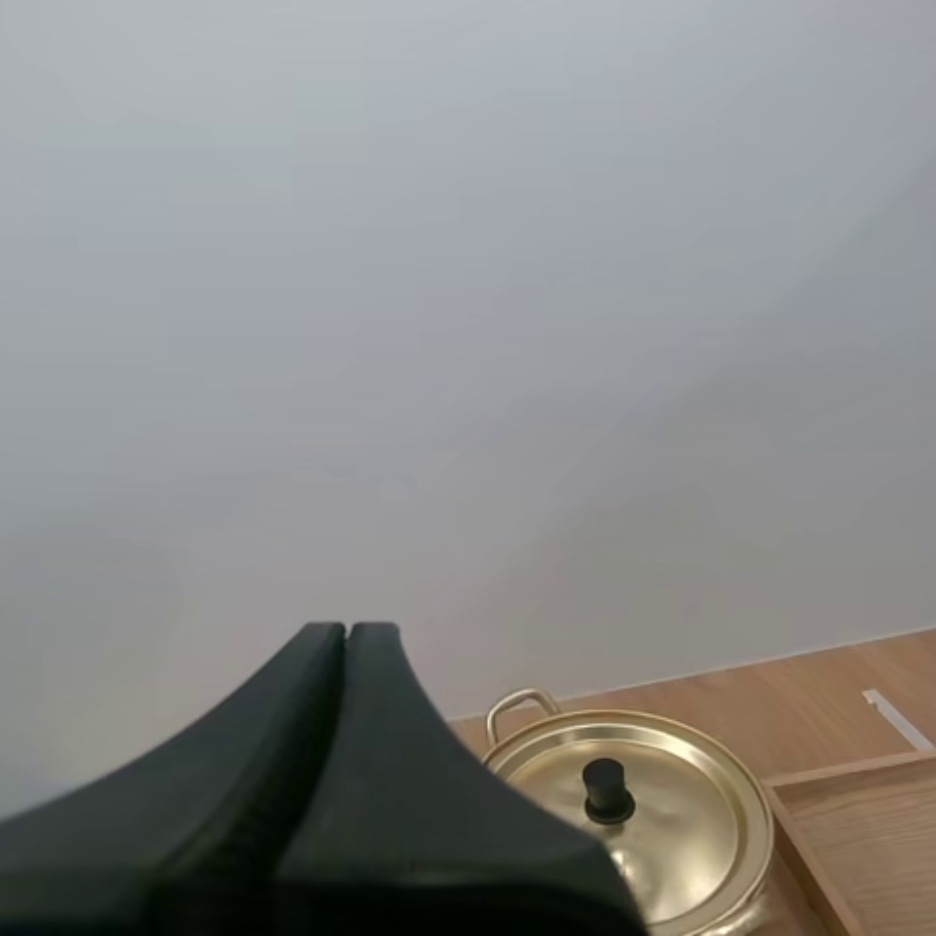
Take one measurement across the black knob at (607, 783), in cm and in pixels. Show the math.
Physical size ≈ 3.4 cm
Edge pixels: (605, 758), (612, 824)
Size in the image = √((612 − 605)² + (824 − 758)²) = 66 px
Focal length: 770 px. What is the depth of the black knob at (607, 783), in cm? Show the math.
Distance = focal length × physical size / size in the image = 770 × 3.4 / 66 = 39.7 cm
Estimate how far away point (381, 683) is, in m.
0.097
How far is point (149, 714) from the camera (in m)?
0.617
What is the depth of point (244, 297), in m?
0.510
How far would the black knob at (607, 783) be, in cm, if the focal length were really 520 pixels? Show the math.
Distance = focal length × physical size / size in the image = 520 × 3.4 / 66 = 26.8 cm
